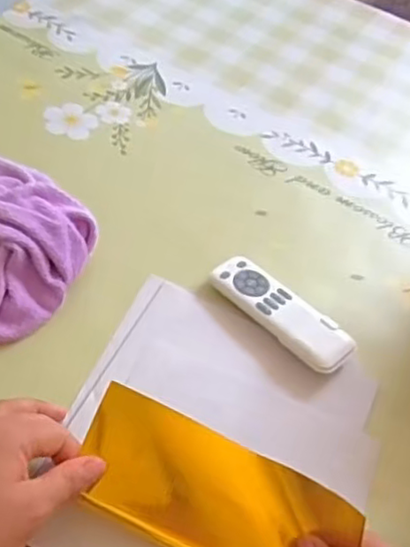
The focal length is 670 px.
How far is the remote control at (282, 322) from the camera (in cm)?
54.5
